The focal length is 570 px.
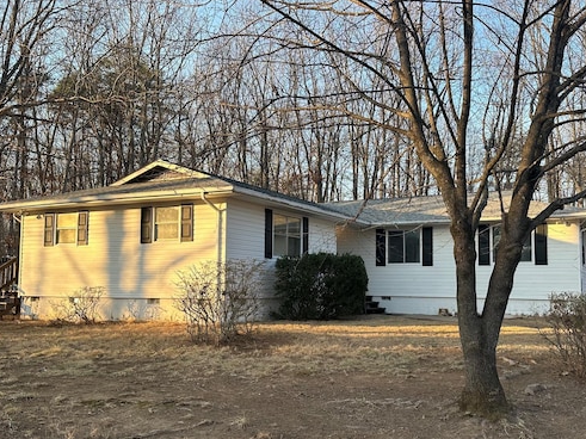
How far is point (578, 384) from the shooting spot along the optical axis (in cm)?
629

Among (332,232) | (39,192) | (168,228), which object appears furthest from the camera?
(39,192)

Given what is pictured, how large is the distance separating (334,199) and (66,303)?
15.9m

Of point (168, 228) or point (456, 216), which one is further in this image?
point (168, 228)

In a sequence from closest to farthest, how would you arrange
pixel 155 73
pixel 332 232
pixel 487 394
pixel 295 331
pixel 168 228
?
1. pixel 487 394
2. pixel 155 73
3. pixel 295 331
4. pixel 168 228
5. pixel 332 232

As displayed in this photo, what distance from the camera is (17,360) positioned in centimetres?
820

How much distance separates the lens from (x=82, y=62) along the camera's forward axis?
311 inches

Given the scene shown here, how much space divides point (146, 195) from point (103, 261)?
251 cm

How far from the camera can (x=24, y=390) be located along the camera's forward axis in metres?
6.13

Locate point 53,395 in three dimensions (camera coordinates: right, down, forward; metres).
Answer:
(-2.51, 1.85, 5.93)

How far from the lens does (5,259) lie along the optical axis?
1751 cm

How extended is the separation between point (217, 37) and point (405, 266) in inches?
510

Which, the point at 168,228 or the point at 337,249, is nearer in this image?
the point at 168,228

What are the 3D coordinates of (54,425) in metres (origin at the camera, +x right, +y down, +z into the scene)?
(-1.98, 1.71, 4.70)

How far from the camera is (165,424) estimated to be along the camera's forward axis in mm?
4806

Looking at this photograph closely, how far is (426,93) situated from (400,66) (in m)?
0.38

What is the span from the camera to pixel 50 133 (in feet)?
73.7

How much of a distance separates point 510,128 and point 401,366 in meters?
3.90

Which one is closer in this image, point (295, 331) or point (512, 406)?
point (512, 406)

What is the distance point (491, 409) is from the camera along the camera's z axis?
4.81m

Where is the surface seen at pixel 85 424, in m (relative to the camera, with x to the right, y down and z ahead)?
(-1.76, 1.73, 4.78)

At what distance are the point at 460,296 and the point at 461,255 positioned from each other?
1.22ft

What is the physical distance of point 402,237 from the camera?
16.8m
